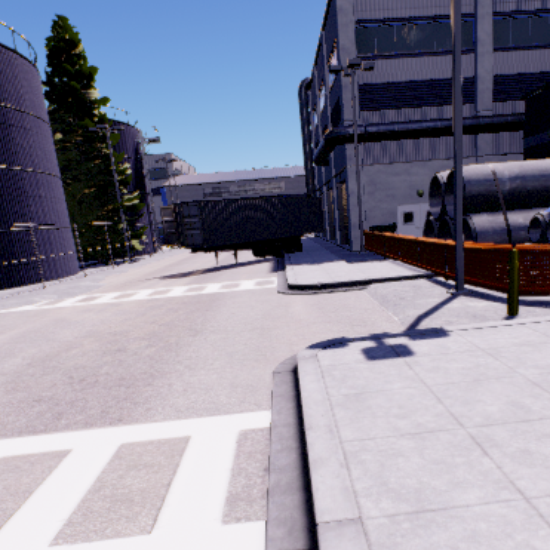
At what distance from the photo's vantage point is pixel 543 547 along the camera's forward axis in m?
2.70

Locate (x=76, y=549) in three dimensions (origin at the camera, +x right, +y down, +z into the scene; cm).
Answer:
(-161, 224, 377)

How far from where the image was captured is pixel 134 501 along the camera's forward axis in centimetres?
437

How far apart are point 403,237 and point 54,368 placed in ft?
46.3

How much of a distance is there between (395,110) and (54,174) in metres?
20.8

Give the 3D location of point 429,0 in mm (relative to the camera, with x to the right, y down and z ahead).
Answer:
(8894, -15318, 28383)

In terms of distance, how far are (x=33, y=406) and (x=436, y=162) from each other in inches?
1071

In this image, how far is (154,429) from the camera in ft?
19.8

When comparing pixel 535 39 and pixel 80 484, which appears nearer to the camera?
pixel 80 484

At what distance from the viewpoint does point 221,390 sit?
7194 mm

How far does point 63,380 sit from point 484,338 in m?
7.37

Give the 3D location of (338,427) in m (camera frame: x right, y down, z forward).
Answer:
(0.68, 1.63, 4.82)

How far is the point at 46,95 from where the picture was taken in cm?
3967

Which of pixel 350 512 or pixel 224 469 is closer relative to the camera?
pixel 350 512

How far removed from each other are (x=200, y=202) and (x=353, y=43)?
12724mm

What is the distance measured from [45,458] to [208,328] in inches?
254

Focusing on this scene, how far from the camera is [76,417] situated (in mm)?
6777

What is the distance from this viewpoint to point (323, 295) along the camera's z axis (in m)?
15.0

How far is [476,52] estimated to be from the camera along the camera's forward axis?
28421 mm

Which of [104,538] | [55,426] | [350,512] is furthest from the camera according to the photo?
[55,426]

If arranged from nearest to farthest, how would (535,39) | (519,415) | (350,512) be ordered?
(350,512), (519,415), (535,39)

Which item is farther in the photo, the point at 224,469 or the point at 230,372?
the point at 230,372

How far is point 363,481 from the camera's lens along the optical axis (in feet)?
12.3
